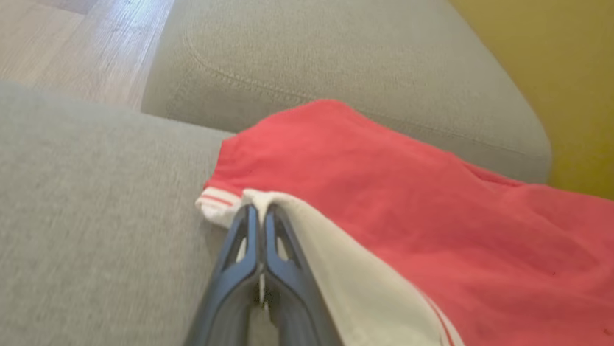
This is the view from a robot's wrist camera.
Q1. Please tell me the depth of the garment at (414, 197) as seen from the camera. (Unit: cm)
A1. 23.7

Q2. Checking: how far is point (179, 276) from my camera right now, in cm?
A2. 16.8

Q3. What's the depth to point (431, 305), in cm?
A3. 17.6

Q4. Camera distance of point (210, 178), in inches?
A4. 8.5

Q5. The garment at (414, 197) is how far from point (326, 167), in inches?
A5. 2.4

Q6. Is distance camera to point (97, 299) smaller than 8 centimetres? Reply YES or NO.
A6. NO.

